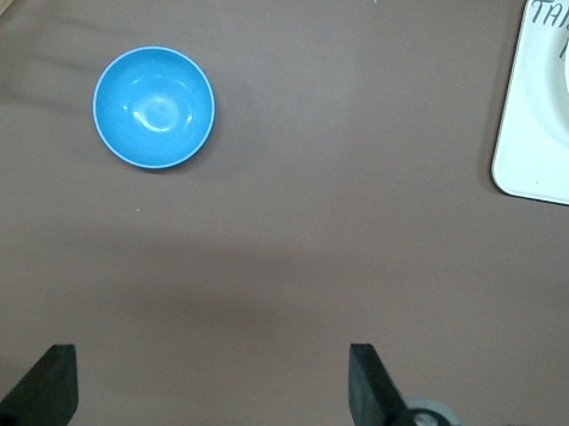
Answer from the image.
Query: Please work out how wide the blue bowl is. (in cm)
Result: 14 centimeters.
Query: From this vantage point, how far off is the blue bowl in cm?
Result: 55 centimeters.
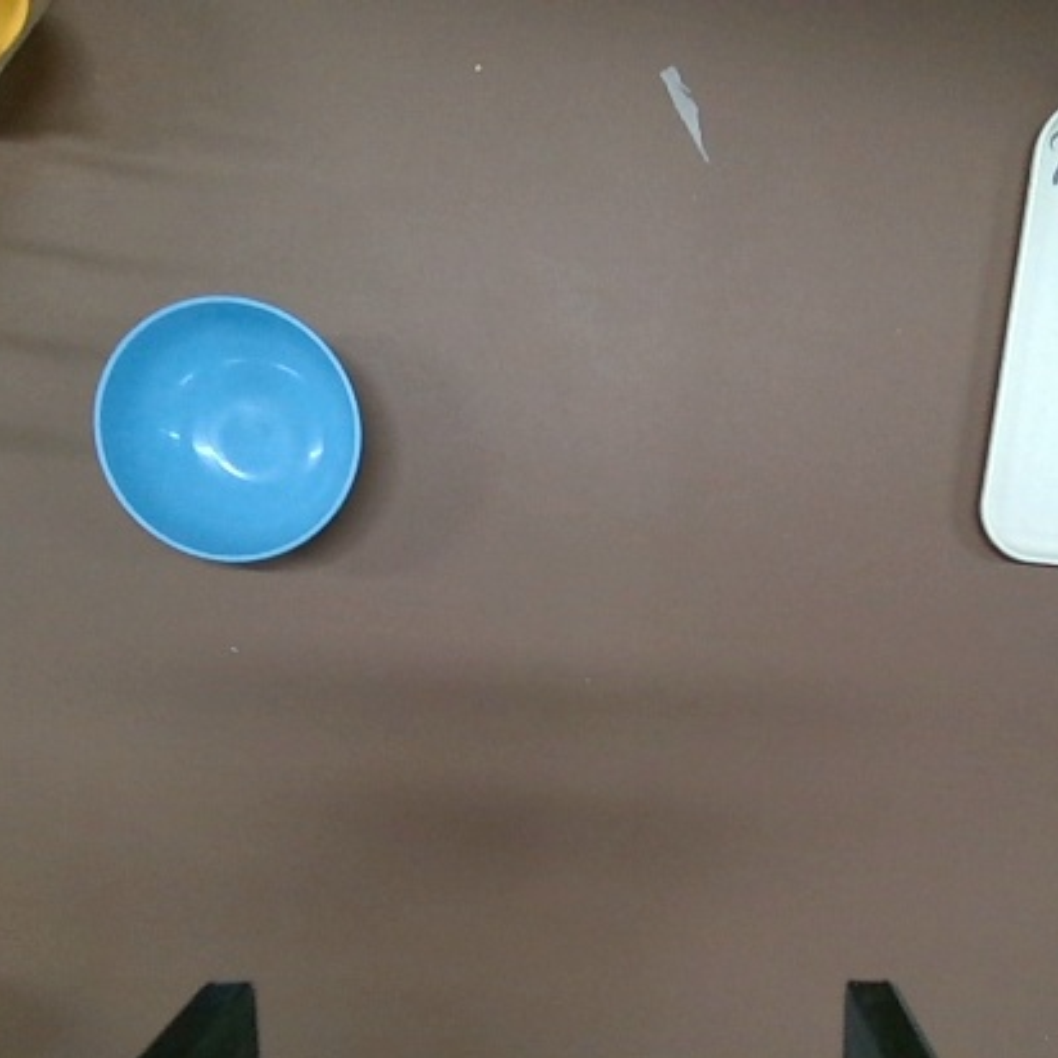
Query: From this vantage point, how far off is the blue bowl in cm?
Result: 55 centimeters.
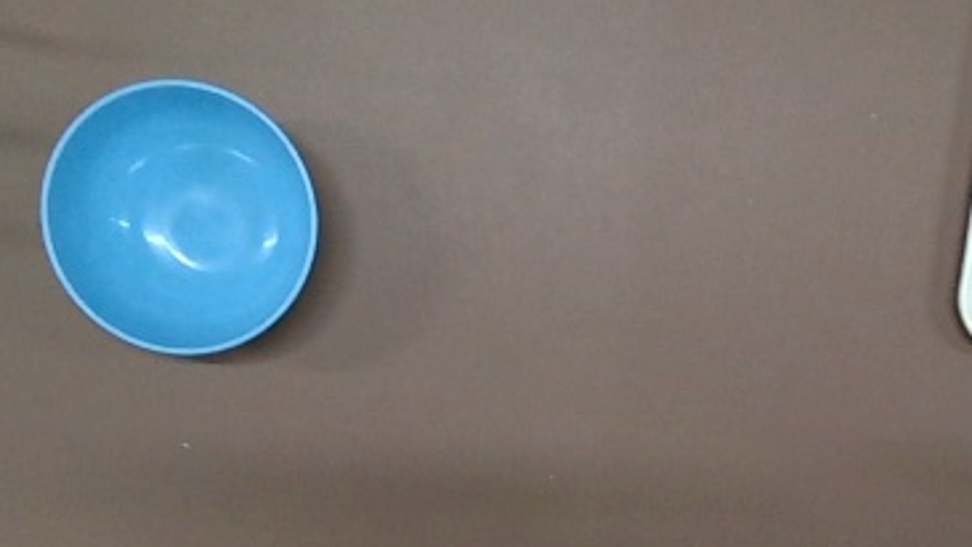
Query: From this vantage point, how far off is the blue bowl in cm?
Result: 55 centimeters.
